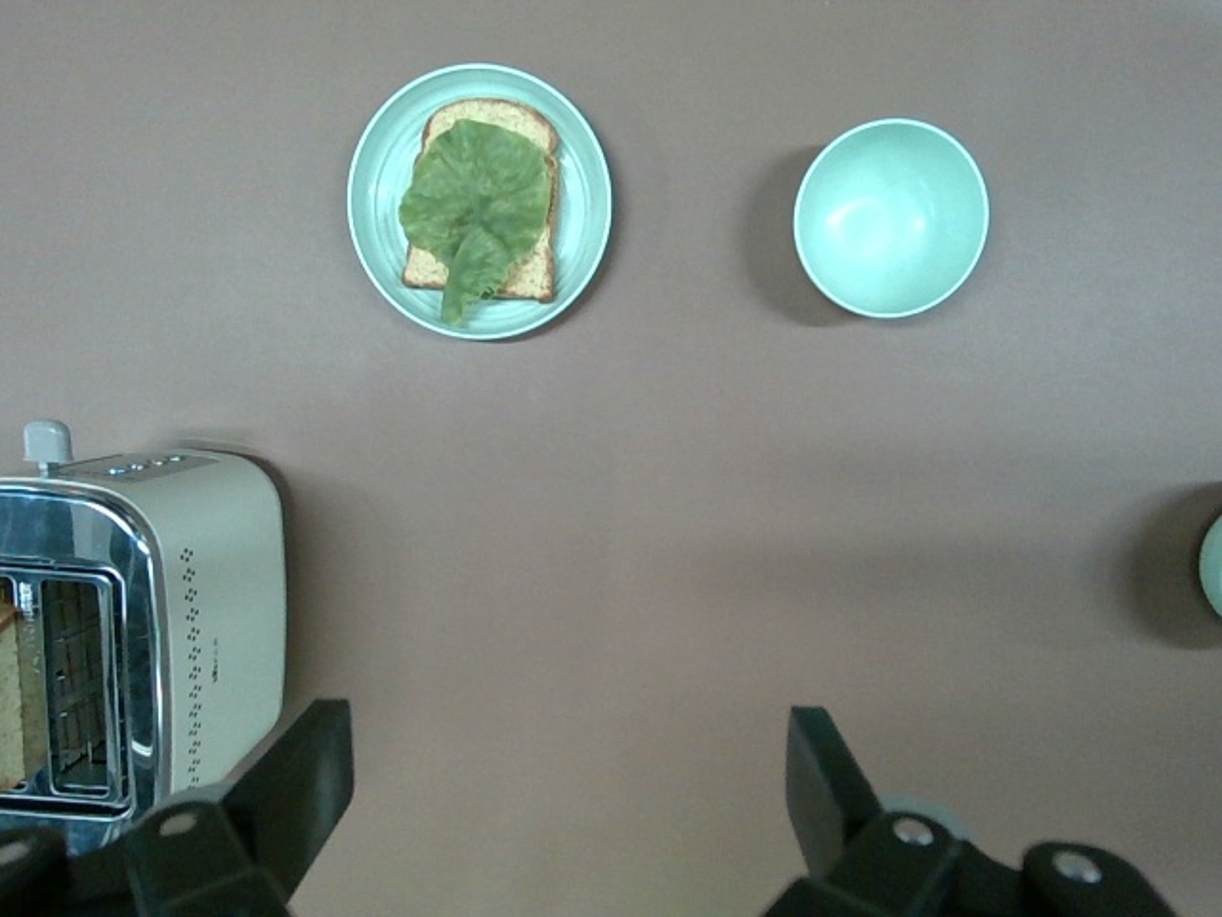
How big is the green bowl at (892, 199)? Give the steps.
Actual size ≈ 13.6 cm
Edges: (891, 119), (891, 318)
Apparent size = 318 - 119 = 199 px
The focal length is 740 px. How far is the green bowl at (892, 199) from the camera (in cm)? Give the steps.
Distance from the camera = focal length × actual size / apparent size = 740 × 13.6 / 199 = 50.6 cm
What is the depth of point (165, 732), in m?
0.457
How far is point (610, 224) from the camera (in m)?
0.555
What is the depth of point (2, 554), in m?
0.440
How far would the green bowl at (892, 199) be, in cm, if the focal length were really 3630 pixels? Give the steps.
Distance from the camera = focal length × actual size / apparent size = 3630 × 13.6 / 199 = 248.1 cm
